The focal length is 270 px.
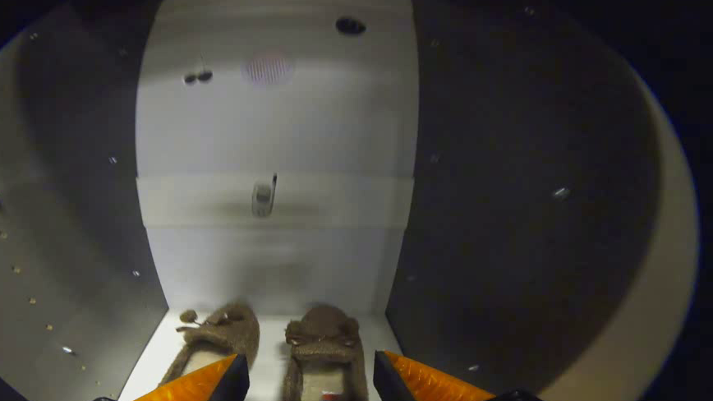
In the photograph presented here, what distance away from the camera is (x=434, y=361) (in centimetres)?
21.3

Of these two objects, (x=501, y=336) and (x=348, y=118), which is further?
(x=348, y=118)

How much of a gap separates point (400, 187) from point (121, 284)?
345mm

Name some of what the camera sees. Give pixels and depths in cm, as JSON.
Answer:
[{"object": "small metal fitting", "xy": [264, 197], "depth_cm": 28.7}, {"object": "open shoe cabinet", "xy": [273, 145], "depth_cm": 27.3}]

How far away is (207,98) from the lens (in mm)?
242

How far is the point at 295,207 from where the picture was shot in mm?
297

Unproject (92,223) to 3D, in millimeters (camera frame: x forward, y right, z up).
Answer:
(161, -244, -10)

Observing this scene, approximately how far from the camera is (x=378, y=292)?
1.159 feet

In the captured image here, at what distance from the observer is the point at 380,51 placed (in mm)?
264

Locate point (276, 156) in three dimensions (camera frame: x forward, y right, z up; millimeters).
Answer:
(277, -83, 56)

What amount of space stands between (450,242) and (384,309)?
197mm

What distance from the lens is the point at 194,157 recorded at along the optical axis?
0.257 metres

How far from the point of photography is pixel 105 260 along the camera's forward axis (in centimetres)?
17.5

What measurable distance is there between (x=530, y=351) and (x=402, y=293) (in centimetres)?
21.1

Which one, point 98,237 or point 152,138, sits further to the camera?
point 152,138

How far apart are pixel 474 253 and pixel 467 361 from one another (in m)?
0.101

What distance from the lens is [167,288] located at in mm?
299
